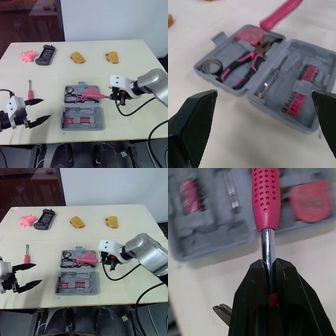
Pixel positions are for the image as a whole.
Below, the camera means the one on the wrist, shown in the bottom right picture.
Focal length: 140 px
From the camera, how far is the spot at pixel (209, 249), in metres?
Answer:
0.196 metres.
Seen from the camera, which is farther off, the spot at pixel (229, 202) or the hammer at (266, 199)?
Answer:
The spot at pixel (229, 202).
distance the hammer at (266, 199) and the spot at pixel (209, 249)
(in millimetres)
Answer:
123 millimetres.
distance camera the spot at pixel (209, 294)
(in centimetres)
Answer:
21.0 centimetres.
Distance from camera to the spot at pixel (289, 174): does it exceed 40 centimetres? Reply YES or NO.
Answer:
NO.
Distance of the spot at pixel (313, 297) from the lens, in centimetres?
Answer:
6.1 centimetres.
